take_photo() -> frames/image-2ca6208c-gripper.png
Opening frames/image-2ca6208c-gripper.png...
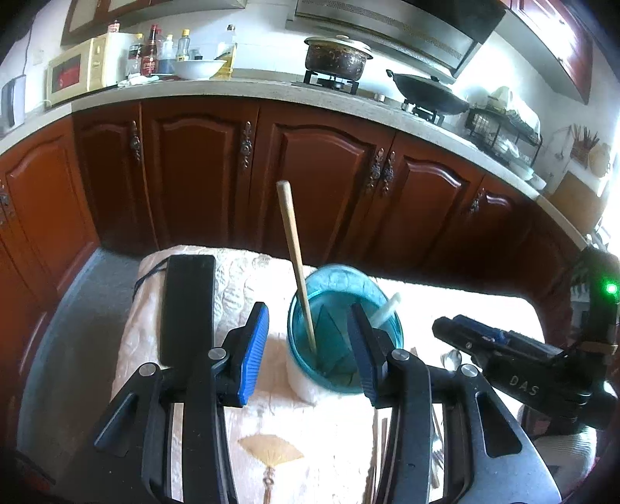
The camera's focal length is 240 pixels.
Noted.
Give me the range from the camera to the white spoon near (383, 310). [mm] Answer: approx. 234 millimeters
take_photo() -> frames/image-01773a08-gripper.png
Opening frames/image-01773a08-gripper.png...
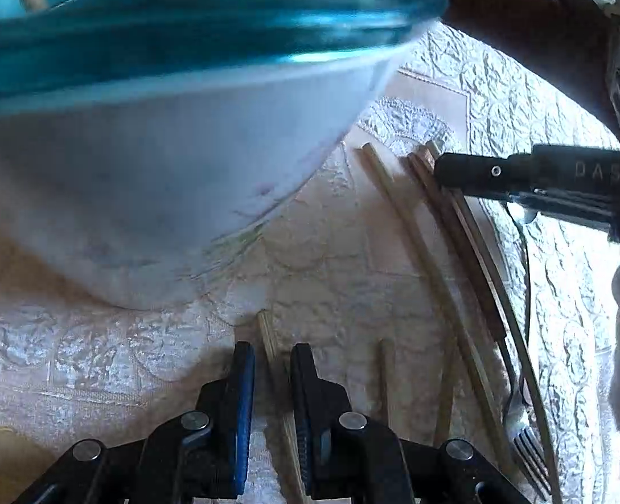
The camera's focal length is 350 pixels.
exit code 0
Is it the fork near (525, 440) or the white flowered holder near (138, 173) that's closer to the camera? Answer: the white flowered holder
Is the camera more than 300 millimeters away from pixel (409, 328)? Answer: no
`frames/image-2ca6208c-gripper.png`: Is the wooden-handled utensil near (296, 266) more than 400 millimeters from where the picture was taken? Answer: no
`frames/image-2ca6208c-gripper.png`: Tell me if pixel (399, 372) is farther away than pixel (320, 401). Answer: no
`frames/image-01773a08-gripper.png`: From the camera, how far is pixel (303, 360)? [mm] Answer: approx. 111 millimeters
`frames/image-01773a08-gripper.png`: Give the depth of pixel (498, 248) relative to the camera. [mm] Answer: approx. 190 millimeters
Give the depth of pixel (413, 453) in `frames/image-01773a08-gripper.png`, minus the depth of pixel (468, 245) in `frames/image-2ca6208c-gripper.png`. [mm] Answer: -813 millimeters
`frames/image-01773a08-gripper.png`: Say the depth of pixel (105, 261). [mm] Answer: approx. 57 millimeters
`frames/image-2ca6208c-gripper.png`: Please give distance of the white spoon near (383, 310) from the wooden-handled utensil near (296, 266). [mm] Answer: approx. 108 millimeters
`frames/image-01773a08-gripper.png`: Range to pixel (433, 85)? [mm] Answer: approx. 201 millimeters
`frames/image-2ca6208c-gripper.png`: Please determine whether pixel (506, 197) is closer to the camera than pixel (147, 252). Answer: yes
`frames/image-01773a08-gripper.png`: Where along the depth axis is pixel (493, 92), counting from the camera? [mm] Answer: approx. 218 millimeters
